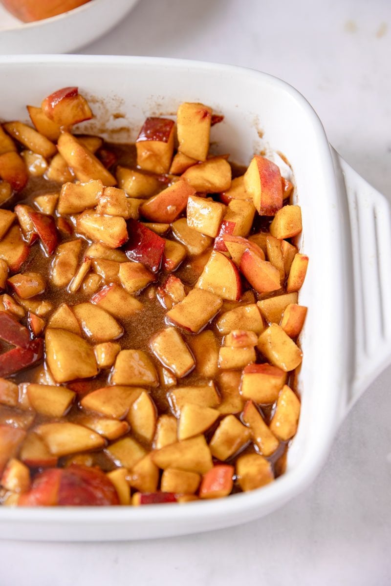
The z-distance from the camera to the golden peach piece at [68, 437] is 46.8 centimetres.
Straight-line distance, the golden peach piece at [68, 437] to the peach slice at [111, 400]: 3.0 centimetres.
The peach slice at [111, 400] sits 48.1 centimetres from the camera.
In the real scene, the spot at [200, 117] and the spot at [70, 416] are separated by 18.9 centimetres, point to point.
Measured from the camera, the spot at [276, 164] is 54.8 centimetres away.
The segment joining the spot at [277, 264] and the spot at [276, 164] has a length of 6.6 centimetres.
